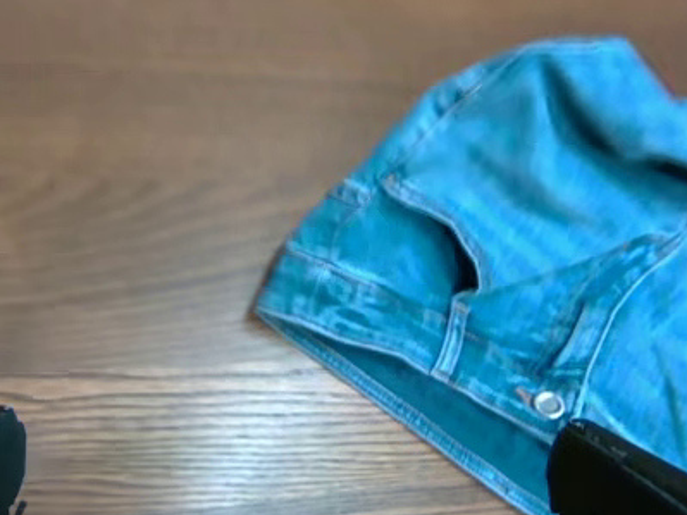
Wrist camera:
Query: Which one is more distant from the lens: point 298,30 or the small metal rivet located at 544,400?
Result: Point 298,30 is the farther one.
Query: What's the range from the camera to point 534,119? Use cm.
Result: 31.4 cm or so.
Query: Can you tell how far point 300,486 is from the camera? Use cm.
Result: About 29.9 cm from the camera.
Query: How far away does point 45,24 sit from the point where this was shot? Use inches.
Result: 14.4 in or so.
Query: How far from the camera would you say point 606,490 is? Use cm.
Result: Approximately 8.4 cm.
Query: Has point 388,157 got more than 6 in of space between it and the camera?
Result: yes
